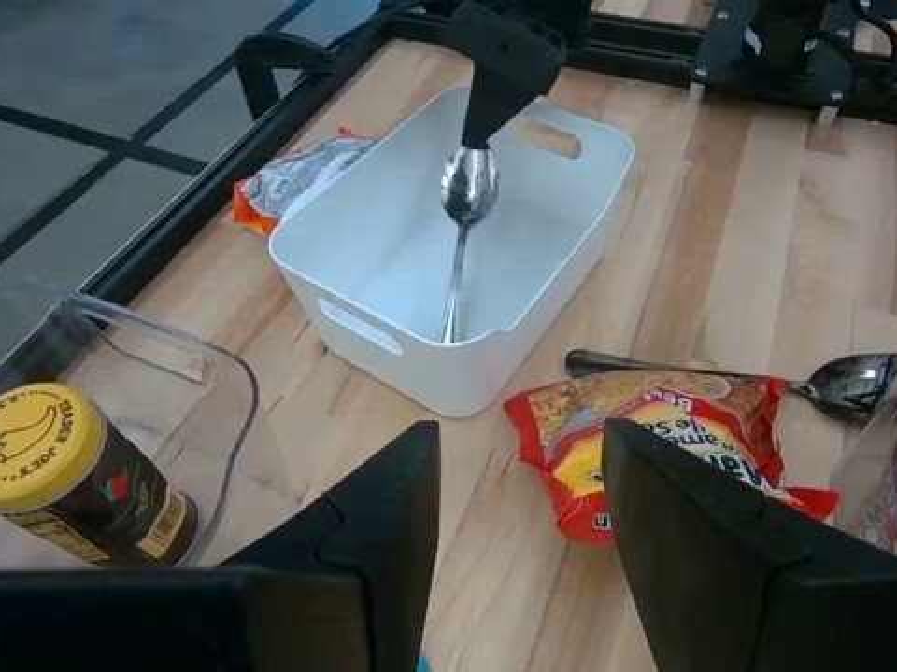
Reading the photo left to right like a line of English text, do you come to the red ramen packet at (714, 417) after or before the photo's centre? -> after
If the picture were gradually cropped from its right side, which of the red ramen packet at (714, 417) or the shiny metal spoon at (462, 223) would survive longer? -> the shiny metal spoon
